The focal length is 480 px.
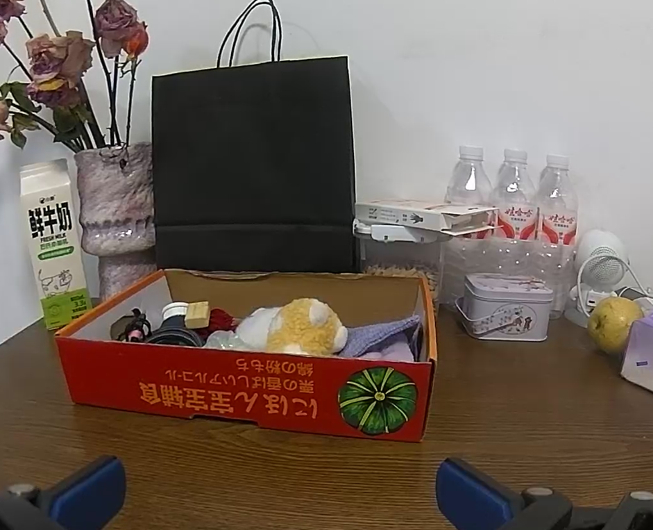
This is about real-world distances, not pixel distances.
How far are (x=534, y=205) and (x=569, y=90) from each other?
18.2 centimetres

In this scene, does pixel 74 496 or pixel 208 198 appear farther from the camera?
pixel 208 198

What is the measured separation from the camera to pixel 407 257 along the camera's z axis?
57.1cm

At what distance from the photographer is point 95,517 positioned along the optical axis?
9.2cm

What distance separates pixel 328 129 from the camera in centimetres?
52.6

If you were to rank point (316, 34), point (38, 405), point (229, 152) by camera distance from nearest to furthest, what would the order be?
1. point (38, 405)
2. point (229, 152)
3. point (316, 34)

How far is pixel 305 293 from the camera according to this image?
1.846 feet

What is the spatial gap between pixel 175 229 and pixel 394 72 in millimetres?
358

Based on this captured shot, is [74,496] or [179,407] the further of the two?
[179,407]

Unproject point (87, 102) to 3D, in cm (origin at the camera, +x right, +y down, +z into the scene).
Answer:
(-29.5, -22.0, 53.2)

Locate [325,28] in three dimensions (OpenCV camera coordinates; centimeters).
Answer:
(0.5, -33.1, 60.6)

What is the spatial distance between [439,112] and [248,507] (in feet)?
1.77

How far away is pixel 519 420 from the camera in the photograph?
0.37 m

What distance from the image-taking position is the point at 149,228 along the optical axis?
0.60 m

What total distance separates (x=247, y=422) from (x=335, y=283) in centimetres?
22.4

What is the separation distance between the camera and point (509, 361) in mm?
481

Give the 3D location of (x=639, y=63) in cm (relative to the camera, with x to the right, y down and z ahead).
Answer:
(46.2, -31.8, 54.8)

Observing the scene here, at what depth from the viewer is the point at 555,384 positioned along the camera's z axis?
43.0 centimetres

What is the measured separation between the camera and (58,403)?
1.279 feet

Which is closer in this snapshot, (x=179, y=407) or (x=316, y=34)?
(x=179, y=407)

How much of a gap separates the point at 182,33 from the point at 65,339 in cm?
48.6

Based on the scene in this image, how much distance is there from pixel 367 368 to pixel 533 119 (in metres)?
0.47

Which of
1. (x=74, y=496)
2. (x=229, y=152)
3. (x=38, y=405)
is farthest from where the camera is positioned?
(x=229, y=152)
